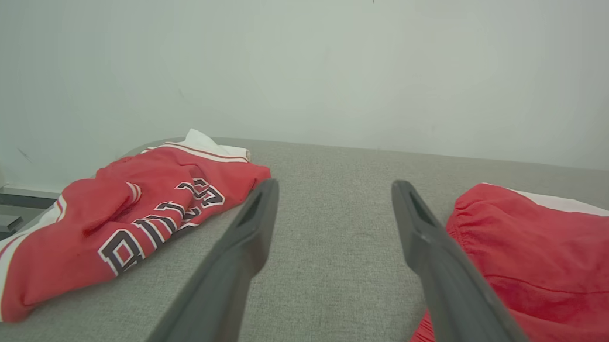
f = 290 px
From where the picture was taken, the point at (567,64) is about 55 centimetres away.
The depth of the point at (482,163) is 45 centimetres.
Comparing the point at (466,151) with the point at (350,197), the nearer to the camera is the point at (350,197).
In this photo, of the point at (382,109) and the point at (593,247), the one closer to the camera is the point at (593,247).
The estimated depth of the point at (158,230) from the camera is 24 centimetres.
